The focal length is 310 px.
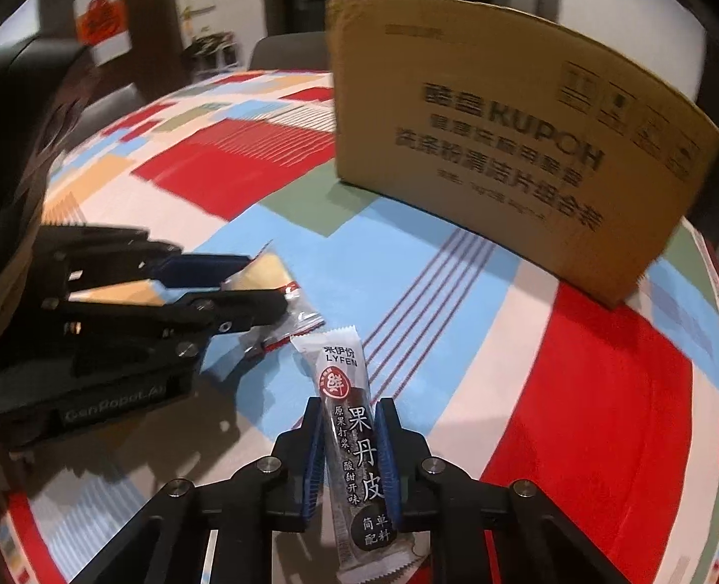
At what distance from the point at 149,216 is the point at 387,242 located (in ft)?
0.70

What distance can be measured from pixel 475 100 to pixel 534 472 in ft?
0.61

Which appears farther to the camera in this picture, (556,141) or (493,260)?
(493,260)

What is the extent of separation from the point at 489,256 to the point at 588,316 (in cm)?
7.9

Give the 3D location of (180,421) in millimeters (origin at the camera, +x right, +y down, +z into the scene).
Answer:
(-85, 60, 118)

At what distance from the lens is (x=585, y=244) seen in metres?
0.15

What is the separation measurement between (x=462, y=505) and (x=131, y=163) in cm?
50.4

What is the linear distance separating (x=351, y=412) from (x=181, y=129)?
50.3 cm

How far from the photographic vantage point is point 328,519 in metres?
0.10

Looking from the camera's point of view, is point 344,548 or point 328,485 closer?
point 344,548

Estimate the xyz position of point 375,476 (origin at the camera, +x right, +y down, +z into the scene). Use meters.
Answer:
(0.006, 0.064, 0.093)

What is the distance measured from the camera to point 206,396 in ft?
0.42

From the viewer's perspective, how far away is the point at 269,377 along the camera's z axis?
0.443ft

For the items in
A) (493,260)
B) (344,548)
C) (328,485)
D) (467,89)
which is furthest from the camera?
(493,260)

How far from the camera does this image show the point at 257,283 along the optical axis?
0.16 meters

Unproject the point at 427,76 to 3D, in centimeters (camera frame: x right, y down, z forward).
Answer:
(3.8, -12.1, 13.7)

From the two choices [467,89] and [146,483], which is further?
[467,89]

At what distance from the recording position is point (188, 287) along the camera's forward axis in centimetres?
14.1

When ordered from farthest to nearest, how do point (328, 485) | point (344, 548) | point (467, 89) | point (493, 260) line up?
point (493, 260)
point (467, 89)
point (328, 485)
point (344, 548)

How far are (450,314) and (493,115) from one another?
0.371ft

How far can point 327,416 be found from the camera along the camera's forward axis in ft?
0.35

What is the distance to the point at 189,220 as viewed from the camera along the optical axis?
0.21m

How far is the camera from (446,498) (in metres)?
0.06
